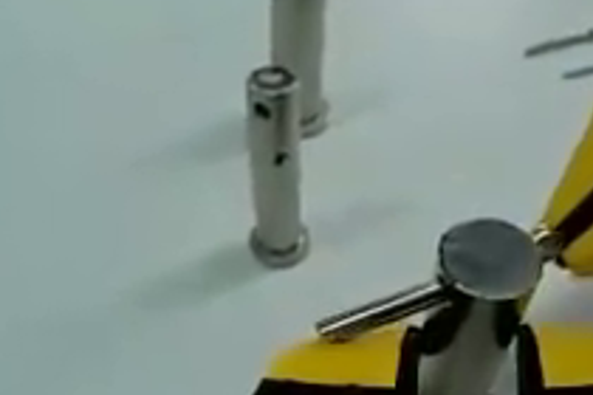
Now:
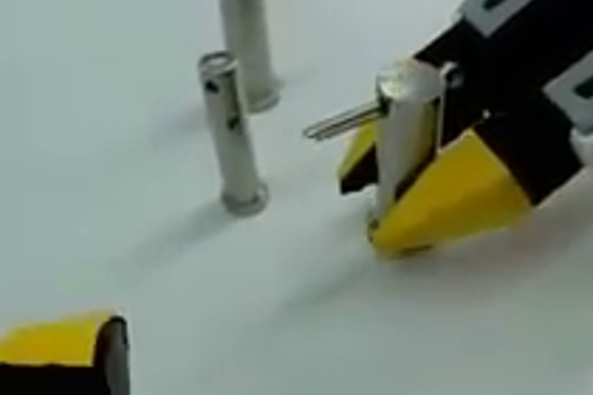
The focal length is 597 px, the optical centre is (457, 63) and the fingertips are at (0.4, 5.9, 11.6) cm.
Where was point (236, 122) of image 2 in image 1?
[285, 156]
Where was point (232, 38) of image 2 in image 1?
[281, 45]
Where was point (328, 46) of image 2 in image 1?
[375, 73]
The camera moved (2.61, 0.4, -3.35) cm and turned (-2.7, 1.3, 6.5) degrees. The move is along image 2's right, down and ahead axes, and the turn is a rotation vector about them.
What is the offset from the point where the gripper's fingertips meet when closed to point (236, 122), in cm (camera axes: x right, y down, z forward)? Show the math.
Match in image 1: (285, 156)
Lens distortion: too large to triangulate
Depth ≈ 18.6 cm
Right of the camera ≈ -7.3 cm
Down from the camera ≈ 2.0 cm
From the fingertips = (right, down, depth) − fingertips = (-7.3, 2.0, 18.6) − (0.4, 5.9, 11.6) = (-7.7, -3.9, 7.0) cm
Between the fingers? no
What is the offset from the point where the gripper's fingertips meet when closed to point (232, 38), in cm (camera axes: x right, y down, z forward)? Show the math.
Match in image 1: (281, 45)
Lens distortion: too large to triangulate
Depth ≈ 23.7 cm
Right of the camera ≈ -9.4 cm
Down from the camera ≈ -1.1 cm
From the fingertips = (right, down, depth) − fingertips = (-9.4, -1.1, 23.7) − (0.4, 5.9, 11.6) = (-9.8, -7.0, 12.1) cm
Between the fingers? no
